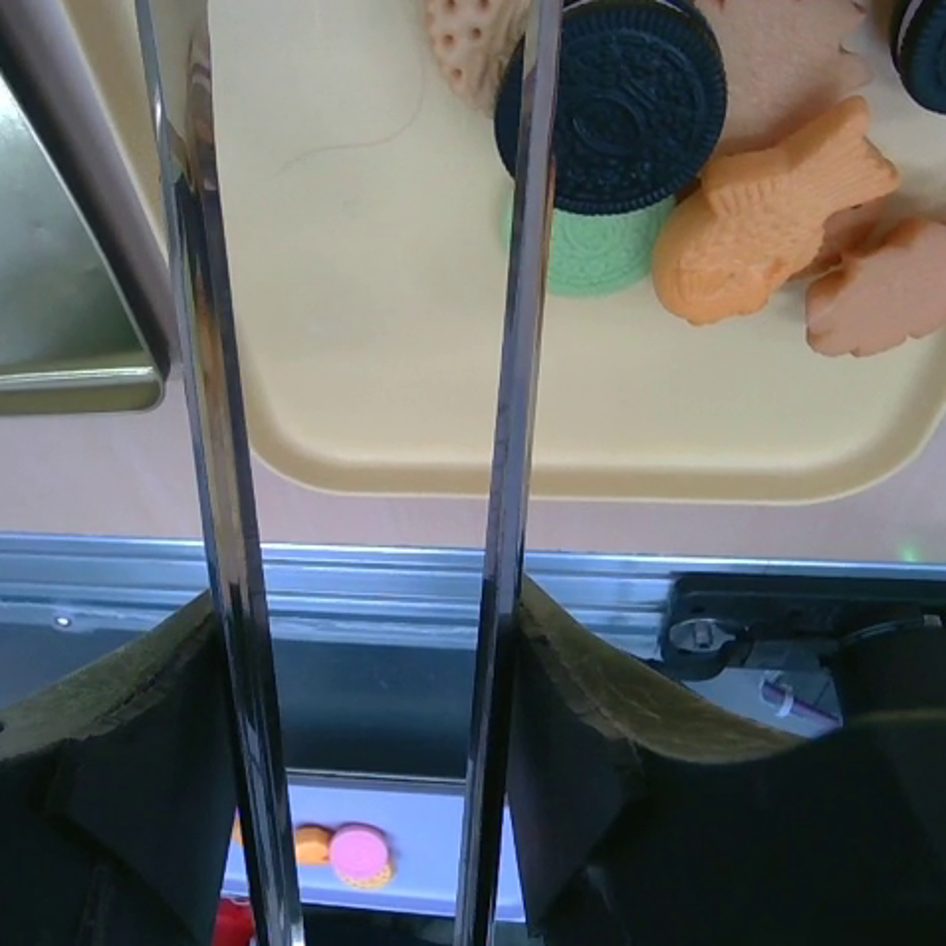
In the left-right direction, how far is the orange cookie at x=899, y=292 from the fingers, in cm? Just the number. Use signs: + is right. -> 12.9
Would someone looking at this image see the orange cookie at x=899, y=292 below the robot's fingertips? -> no
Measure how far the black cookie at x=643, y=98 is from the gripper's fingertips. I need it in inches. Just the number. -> 4.3
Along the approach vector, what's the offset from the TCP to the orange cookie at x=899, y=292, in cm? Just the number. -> 7.8
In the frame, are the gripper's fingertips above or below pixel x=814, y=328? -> below
